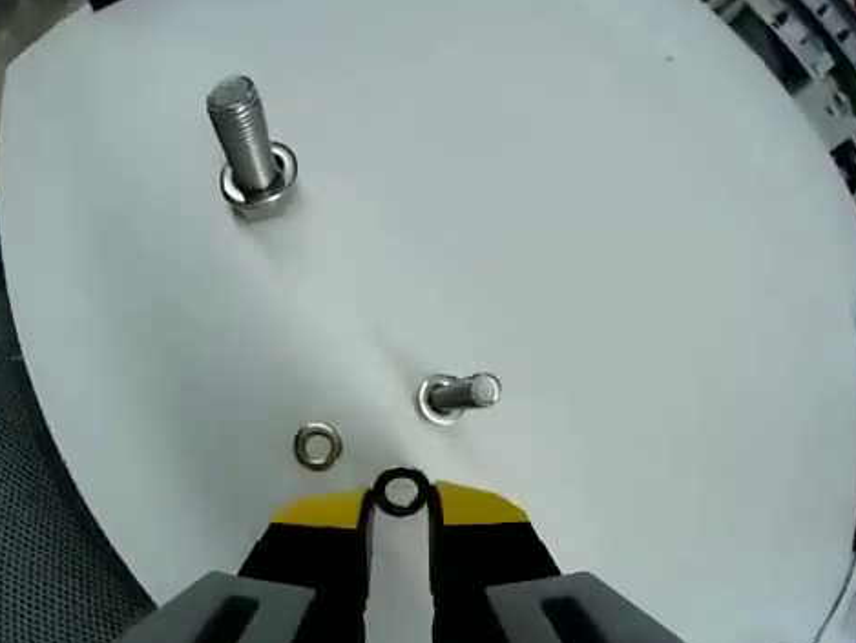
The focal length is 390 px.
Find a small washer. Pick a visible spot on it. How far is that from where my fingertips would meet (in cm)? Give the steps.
Where the fingertips would meet: at (414, 474), depth ≈ 12.8 cm
Small washer: at (316, 428), depth ≈ 15.1 cm
Forward = object depth - fingertip depth = 15.1 - 12.8 = 2.3 cm
Right of the fingertips ≈ -3.8 cm
Down from the fingertips ≈ -1.0 cm
Total distance = √(forward² + right² + down²) = √(2.3² + (-3.8)² + (-1.0)²) = 4.6 cm
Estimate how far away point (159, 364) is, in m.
0.152
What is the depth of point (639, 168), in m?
0.207
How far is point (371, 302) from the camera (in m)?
0.167
